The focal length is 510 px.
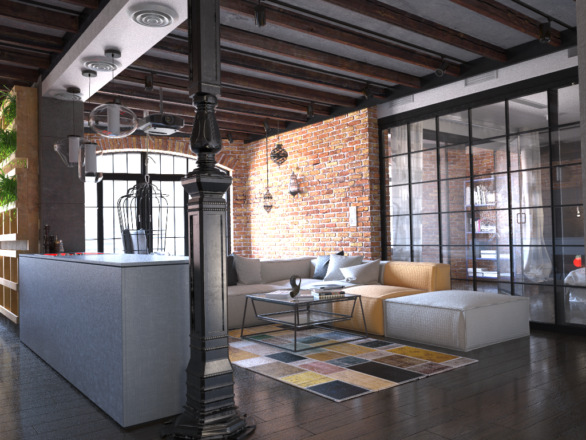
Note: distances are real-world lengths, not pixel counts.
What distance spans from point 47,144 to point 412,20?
368 cm

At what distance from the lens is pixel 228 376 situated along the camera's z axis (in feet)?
8.32

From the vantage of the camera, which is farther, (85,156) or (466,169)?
(466,169)

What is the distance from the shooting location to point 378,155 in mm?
6580

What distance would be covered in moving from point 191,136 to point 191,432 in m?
1.44

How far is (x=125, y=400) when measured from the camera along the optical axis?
2.56m

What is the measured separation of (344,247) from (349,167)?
1.07 m

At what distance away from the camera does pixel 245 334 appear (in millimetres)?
4936

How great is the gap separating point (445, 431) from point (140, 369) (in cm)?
155

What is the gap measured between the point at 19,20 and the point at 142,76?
5.44 feet

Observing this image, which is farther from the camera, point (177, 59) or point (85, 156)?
point (177, 59)

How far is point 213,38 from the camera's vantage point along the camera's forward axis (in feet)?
8.49

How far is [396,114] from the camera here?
632 cm

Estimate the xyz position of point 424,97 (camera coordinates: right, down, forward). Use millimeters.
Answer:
(1551, -1475, 5968)

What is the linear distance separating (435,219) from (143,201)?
488cm

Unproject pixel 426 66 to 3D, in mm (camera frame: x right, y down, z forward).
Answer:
(1314, -1551, 5014)

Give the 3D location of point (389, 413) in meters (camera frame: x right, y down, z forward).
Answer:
(0.52, 1.02, 2.72)

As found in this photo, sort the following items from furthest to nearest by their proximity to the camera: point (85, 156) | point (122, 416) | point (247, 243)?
point (247, 243) > point (85, 156) > point (122, 416)

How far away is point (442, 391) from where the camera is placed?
3.08 m

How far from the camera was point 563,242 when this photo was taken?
4.74 meters

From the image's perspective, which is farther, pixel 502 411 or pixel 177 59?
pixel 177 59

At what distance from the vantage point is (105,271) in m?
2.78

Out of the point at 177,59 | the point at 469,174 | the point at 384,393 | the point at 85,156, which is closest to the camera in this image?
the point at 384,393
